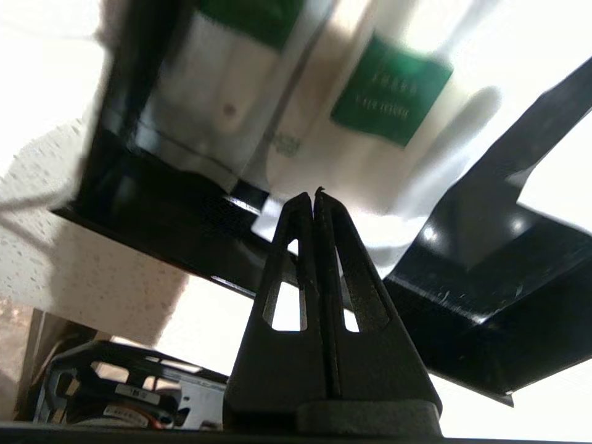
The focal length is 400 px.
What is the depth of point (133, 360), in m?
0.366
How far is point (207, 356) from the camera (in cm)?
26.9
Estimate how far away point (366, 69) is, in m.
0.125
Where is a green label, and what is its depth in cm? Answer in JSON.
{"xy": [398, 81], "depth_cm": 12.5}
